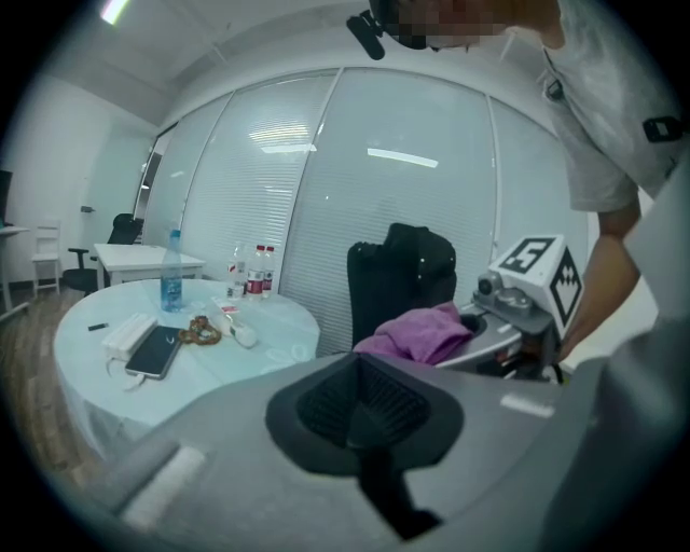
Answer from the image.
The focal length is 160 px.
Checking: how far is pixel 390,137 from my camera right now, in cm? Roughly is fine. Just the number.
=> 76
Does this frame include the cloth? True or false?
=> true
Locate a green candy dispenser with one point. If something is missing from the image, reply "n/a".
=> n/a
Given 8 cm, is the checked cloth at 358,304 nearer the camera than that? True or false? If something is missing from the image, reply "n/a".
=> n/a
